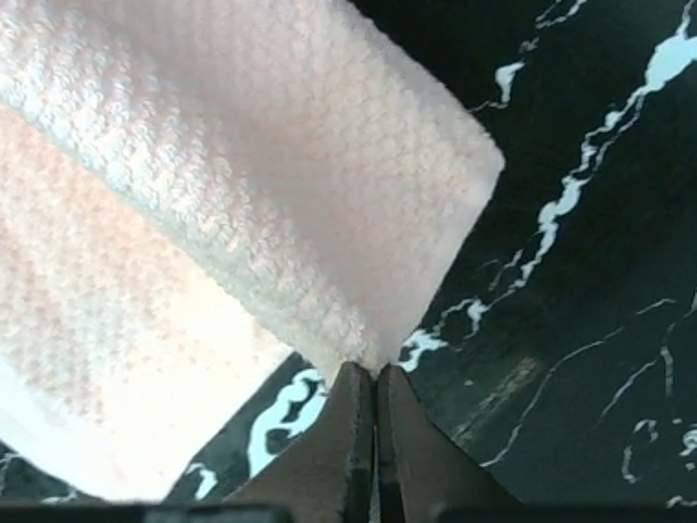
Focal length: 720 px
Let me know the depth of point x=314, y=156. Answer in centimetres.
Roughly 18.1 centimetres from the viewpoint.
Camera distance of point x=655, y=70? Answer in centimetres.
I'd estimate 21.4 centimetres.
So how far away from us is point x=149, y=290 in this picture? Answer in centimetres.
I'd estimate 21.5 centimetres.
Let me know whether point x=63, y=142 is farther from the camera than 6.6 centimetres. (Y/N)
Y
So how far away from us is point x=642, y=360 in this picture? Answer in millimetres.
230 millimetres or so.
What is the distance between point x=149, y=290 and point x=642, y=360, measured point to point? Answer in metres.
Approximately 0.158 metres.
